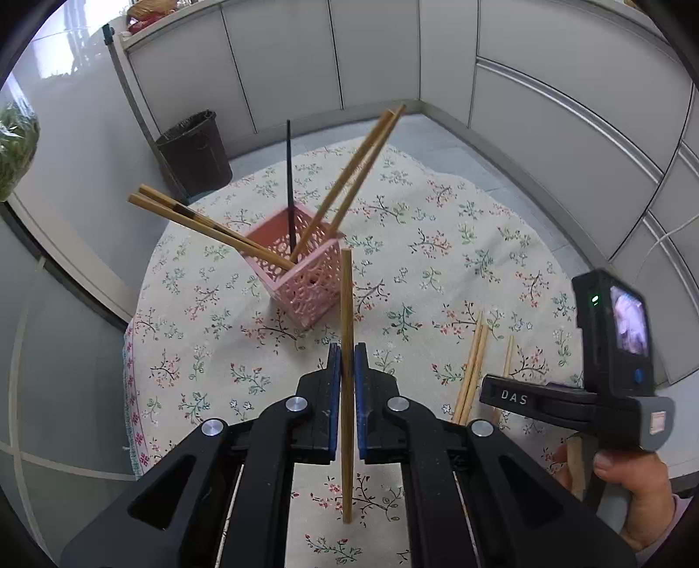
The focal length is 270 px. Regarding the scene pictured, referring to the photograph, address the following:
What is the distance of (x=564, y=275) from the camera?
290 mm

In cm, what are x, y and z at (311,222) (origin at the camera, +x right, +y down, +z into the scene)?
(-3.4, -5.7, 23.4)

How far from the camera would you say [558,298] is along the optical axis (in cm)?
27.1

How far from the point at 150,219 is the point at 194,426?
0.743 m

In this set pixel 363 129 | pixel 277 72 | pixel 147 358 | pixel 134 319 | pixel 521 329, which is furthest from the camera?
pixel 363 129

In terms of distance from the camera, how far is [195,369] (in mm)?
274

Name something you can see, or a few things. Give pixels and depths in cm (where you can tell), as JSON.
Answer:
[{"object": "dark waste bin", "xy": [197, 153], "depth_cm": 74.7}, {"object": "pink perforated holder", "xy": [306, 284], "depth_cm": 23.9}, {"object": "wooden chopstick", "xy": [346, 306]}]

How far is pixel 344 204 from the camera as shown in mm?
206

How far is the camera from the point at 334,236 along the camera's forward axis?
0.740ft

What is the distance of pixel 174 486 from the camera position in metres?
0.042

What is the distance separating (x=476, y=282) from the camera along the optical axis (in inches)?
11.75

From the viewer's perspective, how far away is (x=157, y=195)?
0.177 metres

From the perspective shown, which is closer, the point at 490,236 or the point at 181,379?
the point at 181,379

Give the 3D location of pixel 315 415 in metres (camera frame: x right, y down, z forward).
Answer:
(-0.010, 0.038, 0.073)

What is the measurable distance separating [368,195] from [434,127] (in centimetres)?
97.4

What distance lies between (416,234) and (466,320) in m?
0.135

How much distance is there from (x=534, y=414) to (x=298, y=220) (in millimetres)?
263

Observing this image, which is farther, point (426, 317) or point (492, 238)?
point (492, 238)
